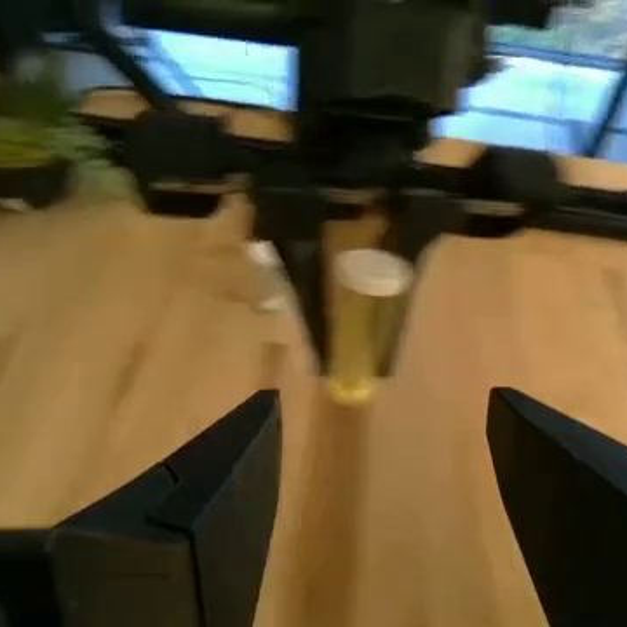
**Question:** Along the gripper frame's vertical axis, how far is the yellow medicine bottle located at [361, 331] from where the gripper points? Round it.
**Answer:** down: 3 centimeters

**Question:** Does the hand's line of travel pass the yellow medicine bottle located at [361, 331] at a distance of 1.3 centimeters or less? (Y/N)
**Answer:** N

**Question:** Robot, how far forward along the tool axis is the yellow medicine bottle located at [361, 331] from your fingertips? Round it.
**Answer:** about 11 centimeters

